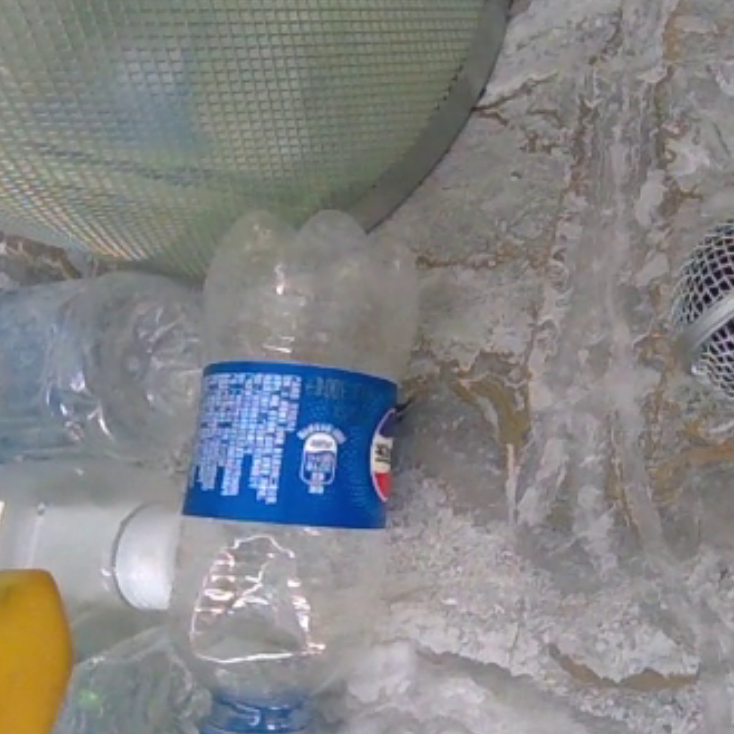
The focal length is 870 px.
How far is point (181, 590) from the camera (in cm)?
22.2
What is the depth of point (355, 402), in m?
0.235
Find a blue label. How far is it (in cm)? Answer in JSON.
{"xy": [295, 436], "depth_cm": 22.6}
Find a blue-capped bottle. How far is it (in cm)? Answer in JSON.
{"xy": [311, 311], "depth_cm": 23.3}
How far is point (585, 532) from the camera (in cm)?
23.9
